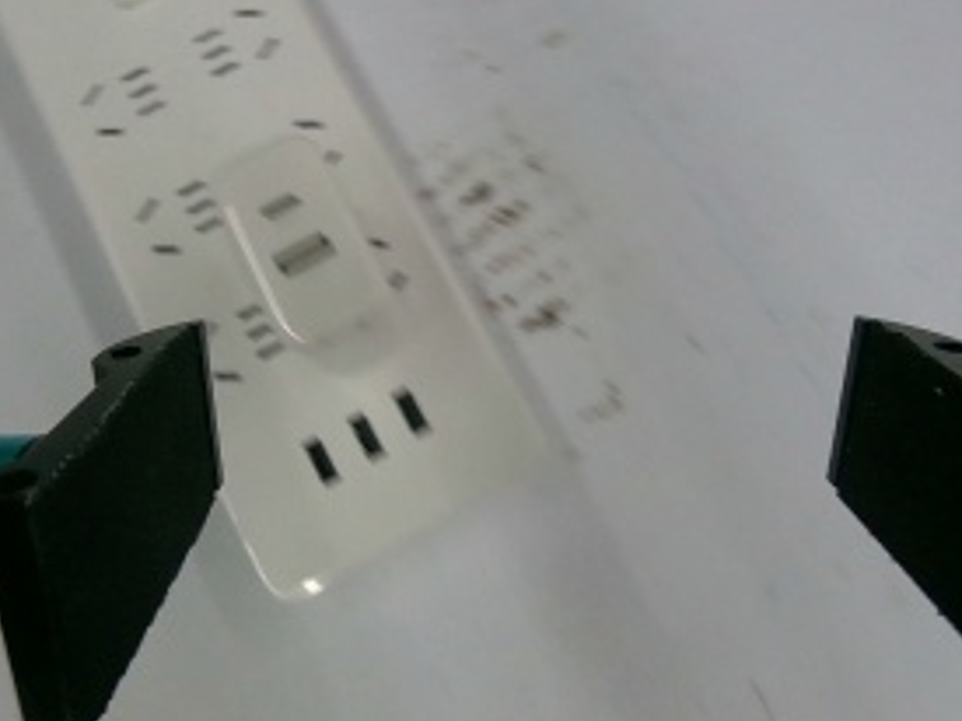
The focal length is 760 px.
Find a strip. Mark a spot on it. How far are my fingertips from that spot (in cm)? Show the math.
Where the fingertips would meet: pixel (503, 358), depth ≈ 11.2 cm
Strip: pixel (138, 54), depth ≈ 23.2 cm
Ahead = object depth − fingertip depth = 23.2 − 11.2 = 12.0 cm
Right of the fingertips ≈ -10.2 cm
Down from the fingertips ≈ -8.6 cm
Total distance = √(ahead² + right² + down²) = √(12.0² + (-10.2)² + (-8.6)²) = 17.9 cm
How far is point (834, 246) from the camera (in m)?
0.239
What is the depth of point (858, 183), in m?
0.242
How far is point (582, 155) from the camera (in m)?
0.249
